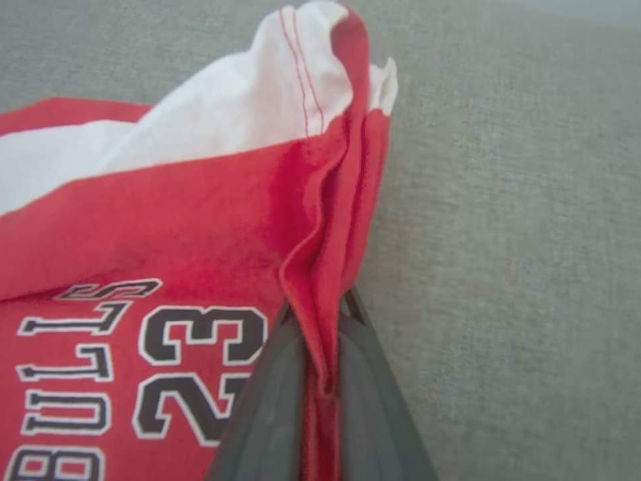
Looking at this photo, what's the depth of the surface at (504, 110)? Report lengths in centimetres.

12.3

Estimate depth: the surface at (498, 242). Report lengths in centimetres.

10.3

Tell me the distance from the camera to the surface at (149, 66). Report lengths in centimetres.

14.3

how far away is the surface at (453, 156) from the camera in this shot
Report lengths in centimetres.

11.6

From the camera's point of view, which is nearer: the surface at (544, 178) or the surface at (232, 33)?

surface at (544, 178)

Compute the depth of the surface at (469, 308) in camera coordinates. Report lengths in centimetres.

9.7

